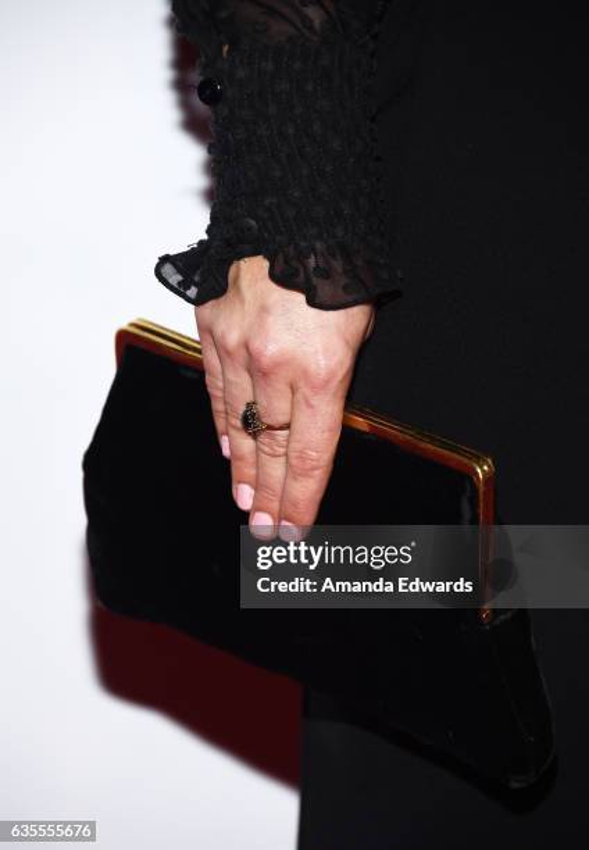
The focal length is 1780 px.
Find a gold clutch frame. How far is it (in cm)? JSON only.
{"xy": [357, 421], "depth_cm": 97.0}
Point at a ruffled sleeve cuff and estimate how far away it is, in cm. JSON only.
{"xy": [292, 175], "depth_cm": 91.3}
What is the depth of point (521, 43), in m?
0.953
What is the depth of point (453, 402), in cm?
102.6
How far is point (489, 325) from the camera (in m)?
0.998
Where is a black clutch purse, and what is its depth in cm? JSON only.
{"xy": [321, 650], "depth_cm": 105.5}
